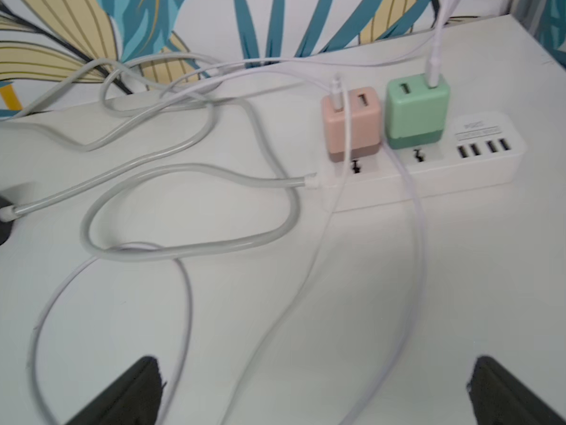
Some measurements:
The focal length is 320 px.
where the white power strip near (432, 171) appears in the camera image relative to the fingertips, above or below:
Above.
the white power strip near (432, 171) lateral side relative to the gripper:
Right.
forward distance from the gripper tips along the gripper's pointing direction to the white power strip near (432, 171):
16.3 cm.
